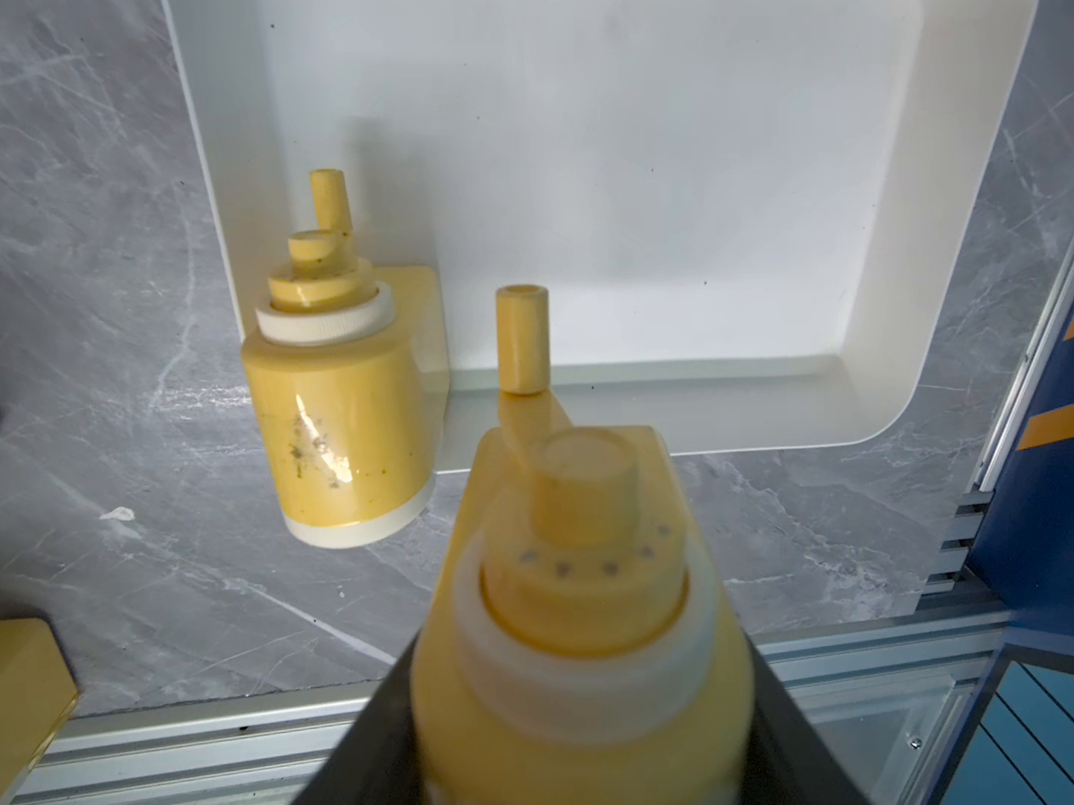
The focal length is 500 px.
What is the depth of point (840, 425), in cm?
23.7
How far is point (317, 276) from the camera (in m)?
0.134
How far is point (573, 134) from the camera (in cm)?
19.8
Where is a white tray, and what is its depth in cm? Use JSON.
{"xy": [679, 120], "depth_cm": 20.3}
